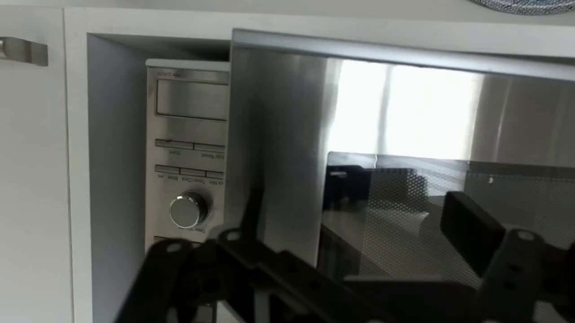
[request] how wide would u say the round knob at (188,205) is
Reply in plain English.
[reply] Around 3.1cm, I'd say.
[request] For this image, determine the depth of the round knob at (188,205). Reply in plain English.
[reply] Its depth is about 27.0cm.
